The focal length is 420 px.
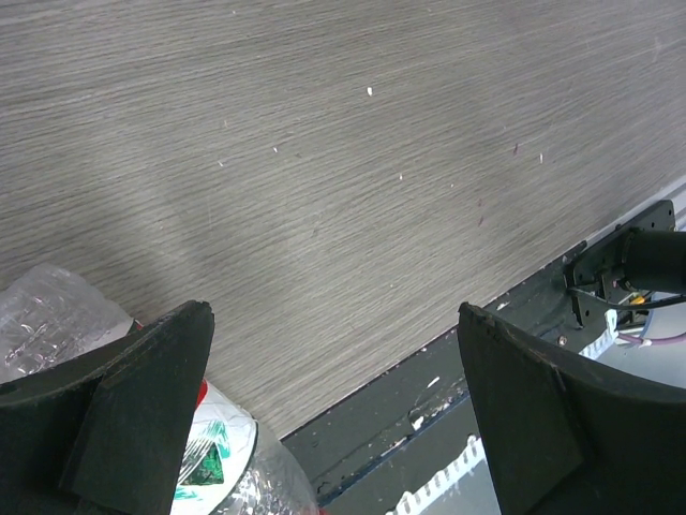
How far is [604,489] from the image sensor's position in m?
0.070

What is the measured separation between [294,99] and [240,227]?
8.6 cm

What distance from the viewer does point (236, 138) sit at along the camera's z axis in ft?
0.795

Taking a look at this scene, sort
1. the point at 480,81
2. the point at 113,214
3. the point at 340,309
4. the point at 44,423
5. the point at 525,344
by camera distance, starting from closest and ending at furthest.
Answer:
the point at 44,423 < the point at 525,344 < the point at 113,214 < the point at 340,309 < the point at 480,81

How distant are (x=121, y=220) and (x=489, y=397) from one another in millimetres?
194

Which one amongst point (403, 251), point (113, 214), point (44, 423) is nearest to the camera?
point (44, 423)

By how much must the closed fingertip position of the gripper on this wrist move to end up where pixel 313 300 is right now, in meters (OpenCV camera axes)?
(-0.017, 0.009, 0.126)

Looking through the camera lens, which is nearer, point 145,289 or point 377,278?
point 145,289

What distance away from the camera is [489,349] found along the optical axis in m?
0.117

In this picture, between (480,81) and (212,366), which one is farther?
(480,81)

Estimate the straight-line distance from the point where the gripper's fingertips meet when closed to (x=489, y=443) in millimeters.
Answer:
64

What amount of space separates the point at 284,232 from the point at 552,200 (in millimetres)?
266

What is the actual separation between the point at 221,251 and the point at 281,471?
0.409 ft

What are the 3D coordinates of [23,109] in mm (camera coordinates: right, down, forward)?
(-149, -69, 193)

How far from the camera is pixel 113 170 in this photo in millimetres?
213

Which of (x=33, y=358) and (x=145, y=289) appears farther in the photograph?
(x=145, y=289)

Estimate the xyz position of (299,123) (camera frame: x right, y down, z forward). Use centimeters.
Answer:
(-2.8, -8.4, 26.1)

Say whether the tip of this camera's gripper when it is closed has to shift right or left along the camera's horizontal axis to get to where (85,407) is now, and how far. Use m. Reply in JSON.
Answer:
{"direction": "left", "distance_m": 0.044}

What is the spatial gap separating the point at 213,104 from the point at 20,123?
91mm

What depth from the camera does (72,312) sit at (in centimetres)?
17.3

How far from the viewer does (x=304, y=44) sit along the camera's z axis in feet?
0.846

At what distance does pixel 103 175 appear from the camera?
0.692 ft

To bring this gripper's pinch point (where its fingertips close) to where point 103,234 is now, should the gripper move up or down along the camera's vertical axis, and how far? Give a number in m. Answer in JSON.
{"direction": "up", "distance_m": 0.031}

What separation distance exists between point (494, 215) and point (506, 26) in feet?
0.507

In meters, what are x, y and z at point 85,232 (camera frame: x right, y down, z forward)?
(-0.130, -0.014, 0.209)

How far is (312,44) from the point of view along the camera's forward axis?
260mm

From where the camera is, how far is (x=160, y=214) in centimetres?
22.6
